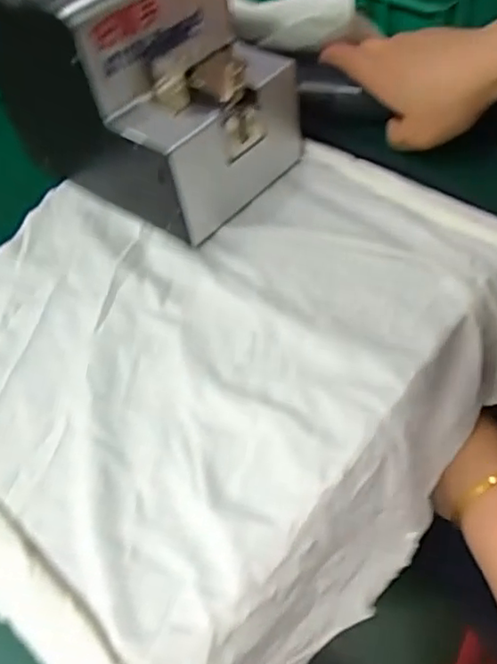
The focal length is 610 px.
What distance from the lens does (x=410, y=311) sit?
0.373 metres

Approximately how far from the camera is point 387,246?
0.386 metres

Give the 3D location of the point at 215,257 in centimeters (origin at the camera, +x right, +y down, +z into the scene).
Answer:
(-2.2, -5.1, 42.2)

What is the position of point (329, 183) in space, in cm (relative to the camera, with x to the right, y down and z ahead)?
(6.0, -10.9, 45.1)

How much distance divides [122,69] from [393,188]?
0.193 metres

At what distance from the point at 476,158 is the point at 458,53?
0.093m

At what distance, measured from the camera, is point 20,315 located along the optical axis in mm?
410

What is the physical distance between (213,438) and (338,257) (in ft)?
0.480

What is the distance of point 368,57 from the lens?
444 millimetres

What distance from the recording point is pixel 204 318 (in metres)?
0.390

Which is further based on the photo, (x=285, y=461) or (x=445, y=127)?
(x=445, y=127)

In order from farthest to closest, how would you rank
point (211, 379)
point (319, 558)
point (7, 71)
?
point (7, 71), point (211, 379), point (319, 558)

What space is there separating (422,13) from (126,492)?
426 millimetres

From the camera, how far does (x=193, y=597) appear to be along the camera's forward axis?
0.284 m

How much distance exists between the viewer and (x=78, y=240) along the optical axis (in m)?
0.443

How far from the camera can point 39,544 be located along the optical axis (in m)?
0.308

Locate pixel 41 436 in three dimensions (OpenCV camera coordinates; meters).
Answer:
(-0.116, 0.059, 0.353)

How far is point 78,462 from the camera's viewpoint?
0.334 metres

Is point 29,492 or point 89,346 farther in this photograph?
point 89,346

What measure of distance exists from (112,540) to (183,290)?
0.542ft

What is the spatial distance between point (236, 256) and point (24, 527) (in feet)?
0.695

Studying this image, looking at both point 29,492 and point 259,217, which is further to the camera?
point 259,217

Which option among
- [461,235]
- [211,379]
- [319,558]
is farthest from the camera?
[461,235]
